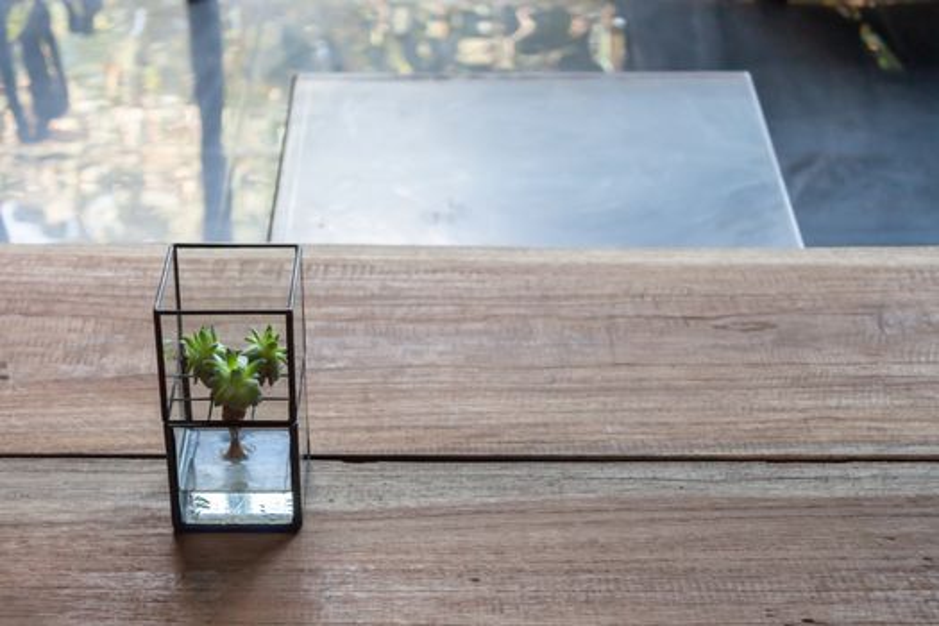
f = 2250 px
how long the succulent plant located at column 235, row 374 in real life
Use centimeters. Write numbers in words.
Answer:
eight centimetres
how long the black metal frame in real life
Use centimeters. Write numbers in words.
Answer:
seventeen centimetres
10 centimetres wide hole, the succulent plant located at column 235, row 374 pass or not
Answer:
yes
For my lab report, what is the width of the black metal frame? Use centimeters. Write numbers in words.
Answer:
nine centimetres
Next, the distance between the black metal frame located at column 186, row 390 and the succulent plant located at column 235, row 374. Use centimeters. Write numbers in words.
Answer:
four centimetres
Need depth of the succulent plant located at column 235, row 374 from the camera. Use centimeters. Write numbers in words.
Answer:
one hundred thirty-three centimetres
